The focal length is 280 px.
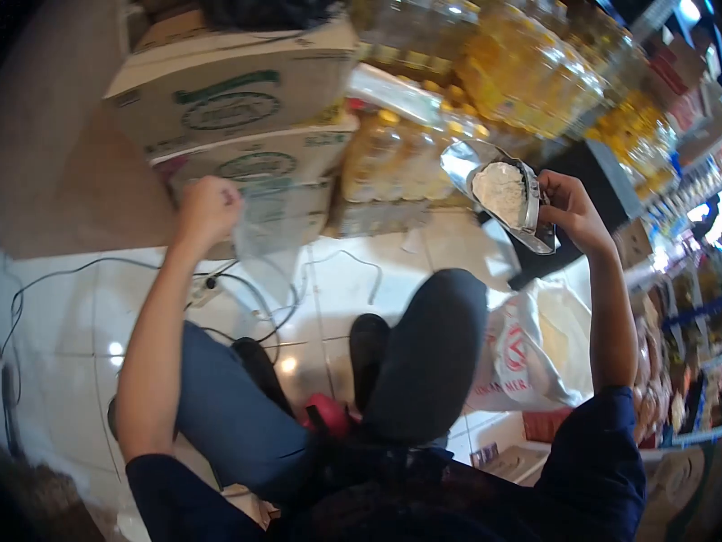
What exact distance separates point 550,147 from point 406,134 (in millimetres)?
628

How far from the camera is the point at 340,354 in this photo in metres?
0.76

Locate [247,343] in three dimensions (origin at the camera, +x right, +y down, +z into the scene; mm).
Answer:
(-312, 198, 697)

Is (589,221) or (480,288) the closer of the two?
(589,221)

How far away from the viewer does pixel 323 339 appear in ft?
2.48

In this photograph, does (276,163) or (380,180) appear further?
(380,180)

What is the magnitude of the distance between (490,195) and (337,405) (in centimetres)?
54.5

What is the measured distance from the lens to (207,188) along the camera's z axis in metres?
0.26

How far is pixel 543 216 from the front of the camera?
0.27 meters

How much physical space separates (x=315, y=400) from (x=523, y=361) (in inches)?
19.63

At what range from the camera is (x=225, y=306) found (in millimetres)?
702

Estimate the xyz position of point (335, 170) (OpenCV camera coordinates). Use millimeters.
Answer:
(-55, -213, 564)

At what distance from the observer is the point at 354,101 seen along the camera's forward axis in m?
0.43

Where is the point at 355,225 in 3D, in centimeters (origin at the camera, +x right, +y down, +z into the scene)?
(-1.8, -13.7, 81.9)

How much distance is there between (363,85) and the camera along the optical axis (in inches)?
15.15

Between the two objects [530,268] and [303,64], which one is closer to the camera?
[303,64]

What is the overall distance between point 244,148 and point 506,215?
41.1 centimetres

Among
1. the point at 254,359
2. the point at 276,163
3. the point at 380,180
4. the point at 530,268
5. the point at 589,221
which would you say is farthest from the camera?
the point at 530,268

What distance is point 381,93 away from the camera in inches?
15.75

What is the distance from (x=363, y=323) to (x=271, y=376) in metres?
0.30

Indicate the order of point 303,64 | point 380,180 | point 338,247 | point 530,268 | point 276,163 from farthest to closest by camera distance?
point 530,268 > point 338,247 > point 380,180 > point 276,163 > point 303,64

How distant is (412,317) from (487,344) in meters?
0.27

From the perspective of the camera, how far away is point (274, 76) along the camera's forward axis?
28.8cm
